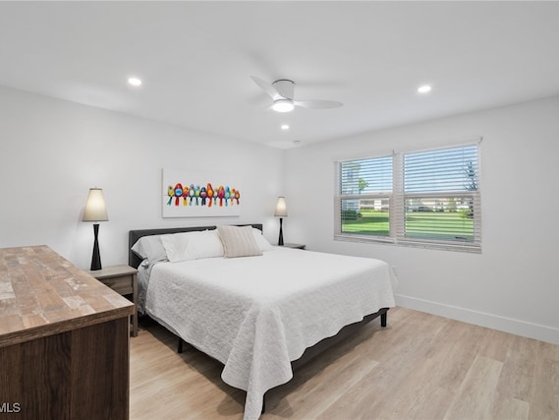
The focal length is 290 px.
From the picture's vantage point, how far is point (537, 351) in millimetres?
2794

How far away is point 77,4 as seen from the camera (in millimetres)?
1585

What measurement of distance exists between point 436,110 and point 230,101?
231 centimetres

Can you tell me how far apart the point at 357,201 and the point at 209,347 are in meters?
3.14

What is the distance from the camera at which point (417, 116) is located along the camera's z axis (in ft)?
11.7

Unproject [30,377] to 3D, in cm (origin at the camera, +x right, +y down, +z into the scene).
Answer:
(-66, 44, 75)

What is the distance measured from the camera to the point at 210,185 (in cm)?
414

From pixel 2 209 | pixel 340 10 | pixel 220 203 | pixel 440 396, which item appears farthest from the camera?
pixel 220 203

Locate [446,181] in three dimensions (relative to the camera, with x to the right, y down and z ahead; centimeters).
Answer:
(204, -35, 368)

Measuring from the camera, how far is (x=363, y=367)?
244 cm

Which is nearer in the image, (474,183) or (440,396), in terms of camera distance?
(440,396)

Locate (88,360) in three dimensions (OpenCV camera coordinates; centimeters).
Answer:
(-56, 44, 84)

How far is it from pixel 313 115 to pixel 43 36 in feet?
8.35

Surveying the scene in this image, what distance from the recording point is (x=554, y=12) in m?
1.74

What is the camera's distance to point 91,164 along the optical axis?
309 cm

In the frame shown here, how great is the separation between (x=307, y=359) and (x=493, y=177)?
9.31 feet

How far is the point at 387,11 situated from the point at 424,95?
4.90 feet

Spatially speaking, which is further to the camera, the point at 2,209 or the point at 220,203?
the point at 220,203

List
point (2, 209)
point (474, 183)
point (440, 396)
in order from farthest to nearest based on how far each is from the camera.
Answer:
point (474, 183) → point (2, 209) → point (440, 396)

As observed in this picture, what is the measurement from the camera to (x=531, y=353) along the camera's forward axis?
275 cm

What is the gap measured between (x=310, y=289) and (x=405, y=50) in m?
1.84

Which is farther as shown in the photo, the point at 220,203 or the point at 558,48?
the point at 220,203

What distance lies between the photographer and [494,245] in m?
3.32
